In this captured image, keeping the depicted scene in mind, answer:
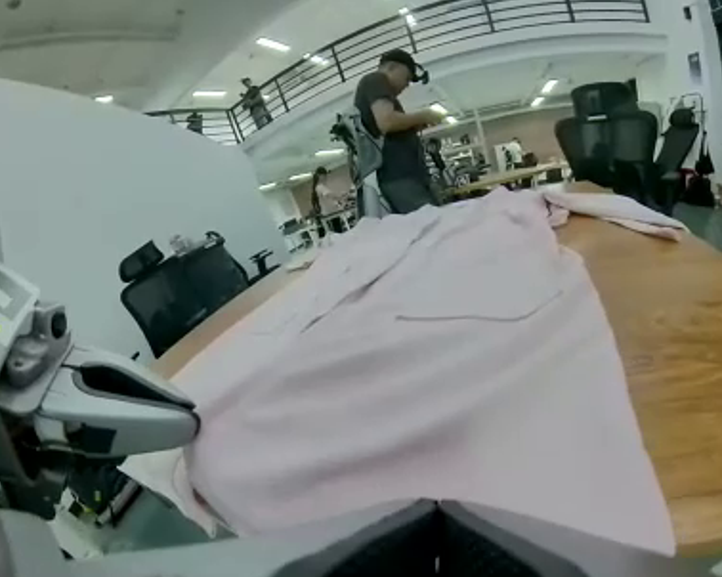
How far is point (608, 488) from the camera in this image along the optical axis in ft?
0.226

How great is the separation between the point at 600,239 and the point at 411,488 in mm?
383

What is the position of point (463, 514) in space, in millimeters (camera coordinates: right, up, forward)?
(29, -71, 68)

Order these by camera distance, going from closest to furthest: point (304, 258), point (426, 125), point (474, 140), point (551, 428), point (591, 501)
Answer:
point (591, 501) → point (551, 428) → point (304, 258) → point (426, 125) → point (474, 140)

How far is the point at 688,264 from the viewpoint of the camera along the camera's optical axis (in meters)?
0.178

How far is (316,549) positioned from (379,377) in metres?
0.141

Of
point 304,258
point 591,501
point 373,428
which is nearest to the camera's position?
point 591,501

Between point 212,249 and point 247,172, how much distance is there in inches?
86.11

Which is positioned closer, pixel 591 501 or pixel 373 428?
pixel 591 501

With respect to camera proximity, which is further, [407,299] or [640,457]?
[407,299]

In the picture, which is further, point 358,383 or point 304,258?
point 304,258

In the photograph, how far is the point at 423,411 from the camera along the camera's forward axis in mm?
152

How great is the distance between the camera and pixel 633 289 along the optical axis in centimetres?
18.5

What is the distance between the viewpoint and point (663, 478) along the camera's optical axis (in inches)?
2.33

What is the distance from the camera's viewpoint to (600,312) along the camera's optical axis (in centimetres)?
16.3

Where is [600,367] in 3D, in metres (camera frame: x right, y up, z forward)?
(0.135, -0.040, 0.123)

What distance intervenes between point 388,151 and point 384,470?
65.71 inches

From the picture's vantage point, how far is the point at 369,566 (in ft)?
0.188

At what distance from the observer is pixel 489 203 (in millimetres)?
661

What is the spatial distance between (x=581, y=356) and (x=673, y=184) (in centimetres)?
180.6

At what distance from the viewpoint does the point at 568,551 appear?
0.039m

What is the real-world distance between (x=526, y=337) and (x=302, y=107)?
19.517 feet

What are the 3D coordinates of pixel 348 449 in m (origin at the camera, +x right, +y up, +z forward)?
(-0.011, -0.089, 0.147)
